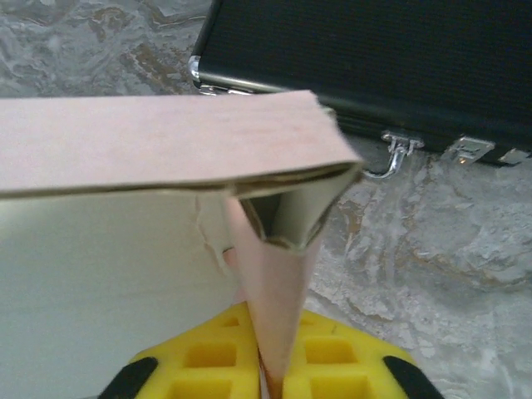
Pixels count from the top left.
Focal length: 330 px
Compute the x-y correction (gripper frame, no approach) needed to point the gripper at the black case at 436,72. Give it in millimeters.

Right 134 mm; up 54 mm.

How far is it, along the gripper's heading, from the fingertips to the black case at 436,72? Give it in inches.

8.0 in.

